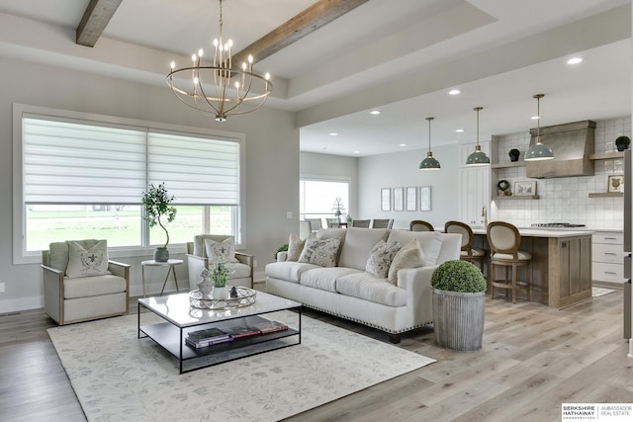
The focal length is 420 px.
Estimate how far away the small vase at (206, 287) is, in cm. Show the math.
Edge pixels: (205, 277), (205, 298)
True size ≈ 17.7 cm
Apparent size = 298 - 277 = 21 px
Distance = focal length × true size / apparent size = 420 × 17.7 / 21 = 354.0 cm
